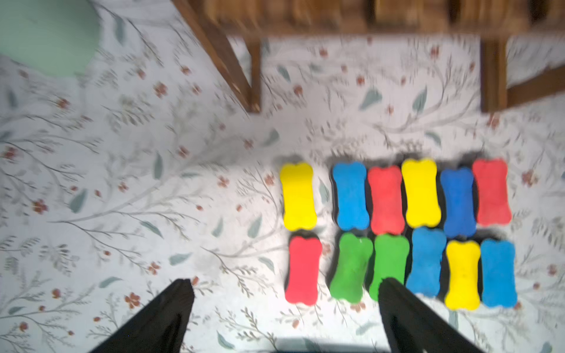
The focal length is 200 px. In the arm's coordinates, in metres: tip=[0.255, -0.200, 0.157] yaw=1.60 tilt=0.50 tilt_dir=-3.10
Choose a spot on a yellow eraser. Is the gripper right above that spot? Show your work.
Yellow eraser: pixel (297, 174)
Where the gripper would land: (283, 227)
Gap right in the picture ~ 0.016 m
Gap up in the picture ~ 0.058 m
Picture right, in the arm's axes = (cos(yaw), sin(yaw)) = (cos(1.60), sin(1.60)) = (-0.029, 1.000)
Picture up, in the arm's axes = (-sin(yaw), cos(yaw)) = (-1.000, -0.029)
Move = gap right * picture right + gap up * picture up = 0.016 * (-0.029, 1.000) + 0.058 * (-1.000, -0.029) = (-0.058, 0.014) m
Goal = tip + move = (0.255, -0.200) + (-0.058, 0.014) = (0.197, -0.186) m
Distance to move = sqrt((-0.058)**2 + 0.014**2) = 0.060 m
Lined up (within 0.02 m)? 0.060 >= 0.02, so no
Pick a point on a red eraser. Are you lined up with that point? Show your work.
Red eraser: pixel (305, 249)
Where the gripper would land: (283, 227)
Gap right in the picture ~ 0.023 m
Gap up in the picture ~ -0.023 m
Picture right, in the arm's axes = (cos(yaw), sin(yaw)) = (cos(1.60), sin(1.60)) = (-0.029, 1.000)
Picture up, in the arm's axes = (-sin(yaw), cos(yaw)) = (-1.000, -0.029)
Move = gap right * picture right + gap up * picture up = 0.023 * (-0.029, 1.000) + (-0.023) * (-1.000, -0.029) = (0.022, 0.024) m
Goal = tip + move = (0.255, -0.200) + (0.022, 0.024) = (0.277, -0.176) m
Distance to move = sqrt(0.022**2 + 0.024**2) = 0.033 m
Lined up (within 0.02 m)? 0.033 >= 0.02, so no
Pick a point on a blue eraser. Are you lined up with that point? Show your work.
Blue eraser: pixel (428, 239)
Where the gripper would land: (283, 227)
Gap right in the picture ~ 0.163 m
Gap up in the picture ~ -0.013 m
Picture right, in the arm's axes = (cos(yaw), sin(yaw)) = (cos(1.60), sin(1.60)) = (-0.029, 1.000)
Picture up, in the arm's axes = (-sin(yaw), cos(yaw)) = (-1.000, -0.029)
Move = gap right * picture right + gap up * picture up = 0.163 * (-0.029, 1.000) + (-0.013) * (-1.000, -0.029) = (0.008, 0.163) m
Goal = tip + move = (0.255, -0.200) + (0.008, 0.163) = (0.263, -0.037) m
Distance to move = sqrt(0.008**2 + 0.163**2) = 0.163 m
Lined up (within 0.02 m)? 0.163 >= 0.02, so no
